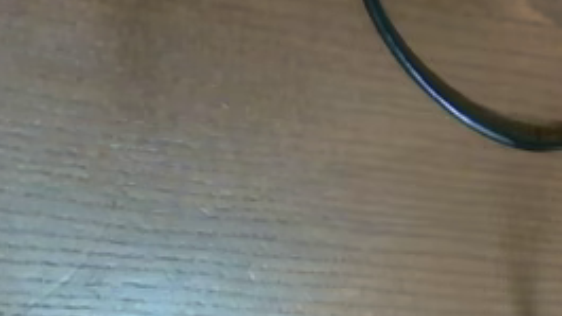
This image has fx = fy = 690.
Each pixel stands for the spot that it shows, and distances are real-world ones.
[INFO] Euclidean distance the spot at (88, 7) to the spot at (155, 223): 64 millimeters.
[INFO] measured depth of the spot at (251, 202): 216 millimeters.
[INFO] distance the spot at (401, 240) to the spot at (461, 138): 39 millimeters.
[INFO] line length the spot at (251, 202) to the spot at (278, 272): 25 millimeters.
